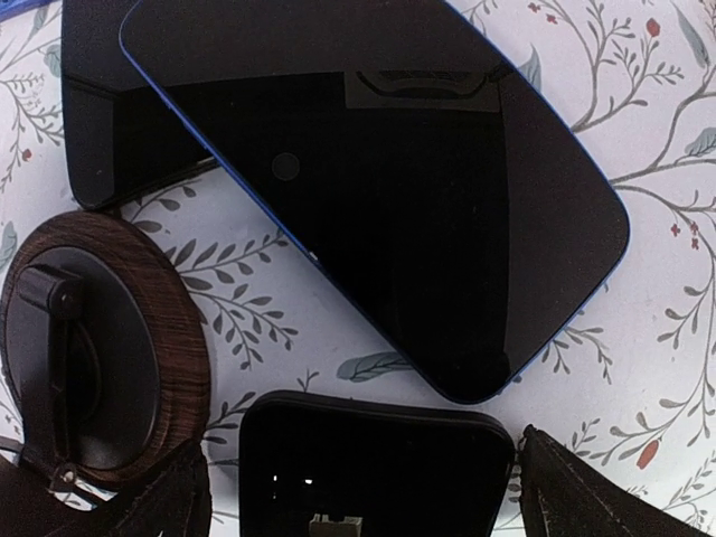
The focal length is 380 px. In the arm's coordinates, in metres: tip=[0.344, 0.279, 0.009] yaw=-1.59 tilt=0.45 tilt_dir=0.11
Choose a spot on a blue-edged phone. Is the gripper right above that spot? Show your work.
Blue-edged phone: at (382, 131)
Spot straight below the gripper: (364, 461)
Gap right in the picture ≈ 0.007 m
Gap up in the picture ≈ 0.083 m
Picture right, in the arm's axes = (cos(yaw), sin(yaw)) = (cos(-1.59), sin(-1.59)) = (-0.019, -1.000)
Picture up, in the arm's axes = (-sin(yaw), cos(yaw)) = (1.000, -0.019)
Move = gap right * picture right + gap up * picture up = 0.007 * (-0.019, -1.000) + 0.083 * (1.000, -0.019) = (0.083, -0.009) m
Goal = tip + move = (0.344, 0.279) + (0.083, -0.009) = (0.427, 0.270) m
Distance to move = sqrt(0.083^2 + (-0.009)^2) = 0.083 m
Lined up (within 0.02 m)? 0.083 >= 0.02, so no
